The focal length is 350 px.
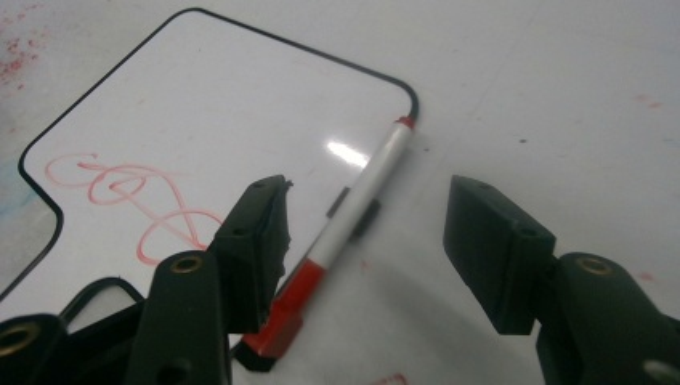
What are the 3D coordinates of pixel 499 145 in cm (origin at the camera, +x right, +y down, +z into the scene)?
(7.3, -2.2, 15.9)

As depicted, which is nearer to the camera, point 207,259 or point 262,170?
point 207,259

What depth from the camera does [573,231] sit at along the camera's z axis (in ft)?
0.448

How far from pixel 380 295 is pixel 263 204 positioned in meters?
0.076

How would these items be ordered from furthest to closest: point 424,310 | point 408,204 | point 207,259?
point 408,204
point 424,310
point 207,259

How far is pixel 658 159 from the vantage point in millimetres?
142

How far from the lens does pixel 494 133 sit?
16.2cm

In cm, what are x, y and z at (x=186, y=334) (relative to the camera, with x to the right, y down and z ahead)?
(-2.4, 2.2, 5.3)

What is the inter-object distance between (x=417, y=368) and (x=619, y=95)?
151mm

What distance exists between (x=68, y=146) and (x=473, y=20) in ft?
0.835

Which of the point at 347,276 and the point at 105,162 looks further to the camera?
the point at 105,162

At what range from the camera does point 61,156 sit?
0.211 meters

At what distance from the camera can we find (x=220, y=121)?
0.197 m

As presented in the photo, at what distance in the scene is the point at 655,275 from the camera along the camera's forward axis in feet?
0.408

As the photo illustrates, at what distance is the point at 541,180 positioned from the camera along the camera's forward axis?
148 millimetres

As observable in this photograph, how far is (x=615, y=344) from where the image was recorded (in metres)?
0.051

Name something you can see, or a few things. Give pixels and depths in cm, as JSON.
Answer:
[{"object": "red scribble", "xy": [137, 199], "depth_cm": 18.3}, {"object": "marker", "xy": [384, 164], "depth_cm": 15.1}]

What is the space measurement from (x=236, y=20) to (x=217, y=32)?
0.018m
